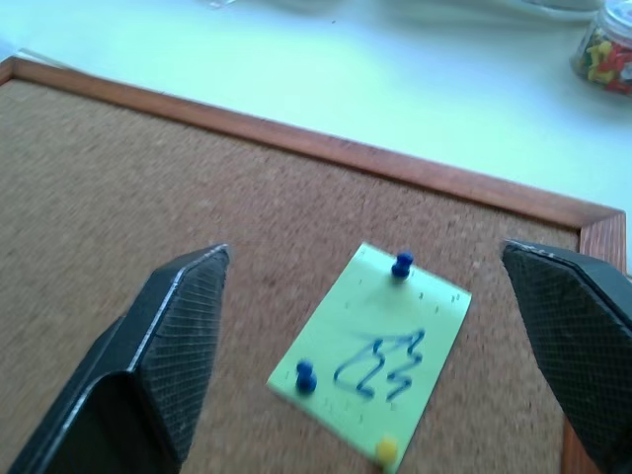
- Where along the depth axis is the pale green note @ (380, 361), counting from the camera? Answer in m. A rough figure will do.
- Around 0.15 m
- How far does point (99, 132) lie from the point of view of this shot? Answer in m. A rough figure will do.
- Around 0.23 m
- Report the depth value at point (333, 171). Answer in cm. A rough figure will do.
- Around 21 cm
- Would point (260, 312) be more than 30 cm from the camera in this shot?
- Nope
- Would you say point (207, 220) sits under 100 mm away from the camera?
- Nope
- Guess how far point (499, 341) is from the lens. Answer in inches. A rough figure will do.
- Around 6 in
